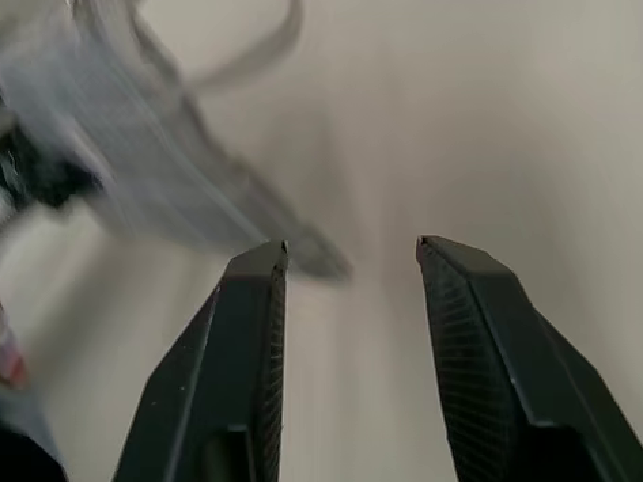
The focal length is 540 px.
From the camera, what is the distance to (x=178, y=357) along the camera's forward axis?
0.218ft

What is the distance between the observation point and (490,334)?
65 mm

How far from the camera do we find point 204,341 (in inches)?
2.64

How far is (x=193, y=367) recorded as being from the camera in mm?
64

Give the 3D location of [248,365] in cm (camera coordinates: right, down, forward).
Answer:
(-0.8, 1.4, 6.3)

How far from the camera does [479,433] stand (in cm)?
6.9

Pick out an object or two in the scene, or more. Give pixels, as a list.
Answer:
- pouch (133, 133)

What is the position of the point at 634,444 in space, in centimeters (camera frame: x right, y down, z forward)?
(3.4, 2.2, 5.9)

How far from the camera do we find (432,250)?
0.092 metres

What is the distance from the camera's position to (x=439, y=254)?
87 mm

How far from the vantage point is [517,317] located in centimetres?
6.7
